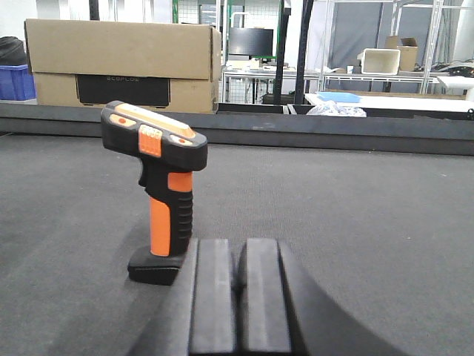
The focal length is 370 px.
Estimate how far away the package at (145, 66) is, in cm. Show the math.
Physical span ≈ 49.7 cm
Opposite edges: (29, 62), (220, 69)
Span in pixels = √((220 − 29)² + (69 − 62)²) = 191 px
Depth = focal length × physical span / span in pixels = 370 × 49.7 / 191 = 96.3 cm
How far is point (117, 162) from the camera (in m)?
0.799
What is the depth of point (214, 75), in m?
1.005
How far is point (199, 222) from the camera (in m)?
0.539
